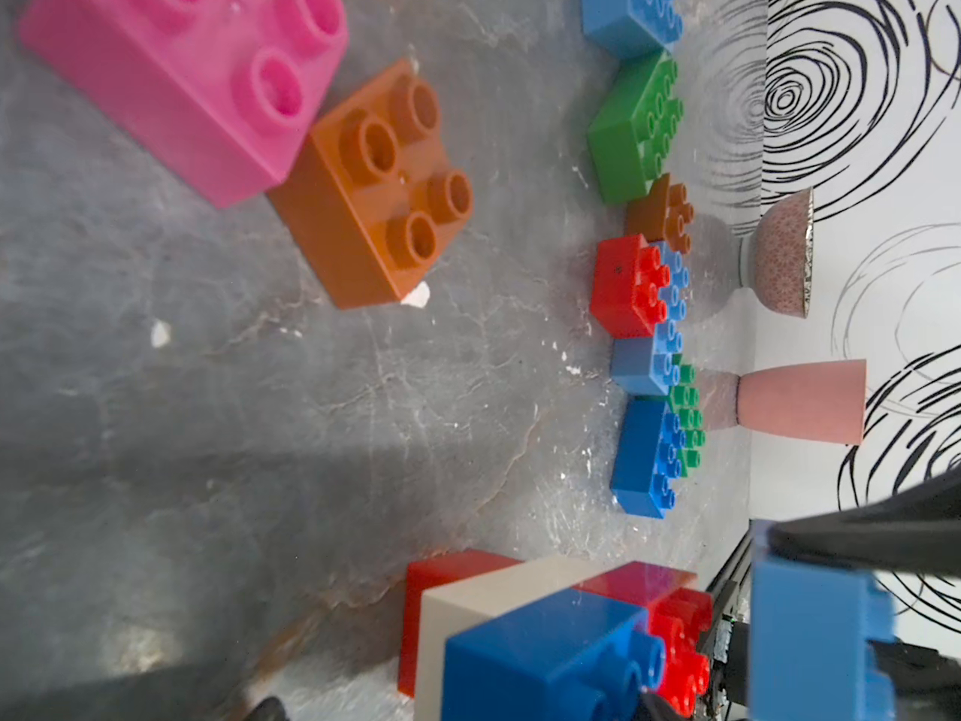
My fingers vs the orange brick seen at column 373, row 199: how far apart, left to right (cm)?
1.5 centimetres left
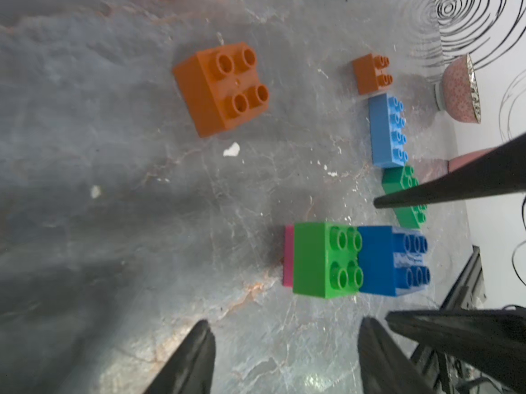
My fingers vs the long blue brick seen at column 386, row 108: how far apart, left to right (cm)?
9.7 centimetres right
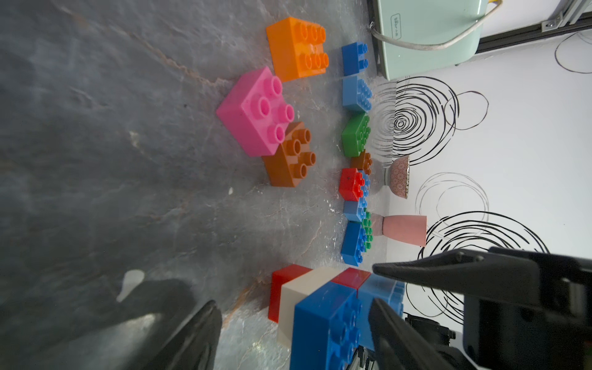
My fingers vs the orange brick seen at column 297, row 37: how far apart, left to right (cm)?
0.2 centimetres right
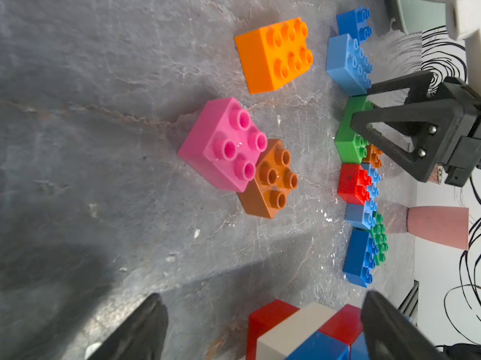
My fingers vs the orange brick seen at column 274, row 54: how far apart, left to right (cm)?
0.7 centimetres right
